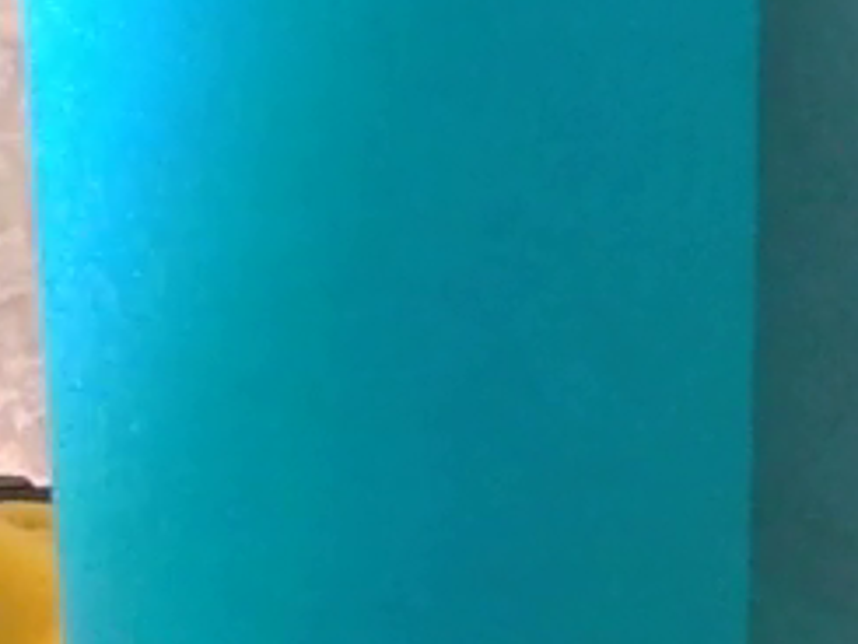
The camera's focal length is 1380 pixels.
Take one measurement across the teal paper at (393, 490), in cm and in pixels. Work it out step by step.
True size ≈ 3.4 cm
Endpoints: (61, 490), (747, 490)
Apparent size = 747 − 61 = 686 px
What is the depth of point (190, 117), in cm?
6.0
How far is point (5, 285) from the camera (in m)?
0.362
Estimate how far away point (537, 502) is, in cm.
6.1
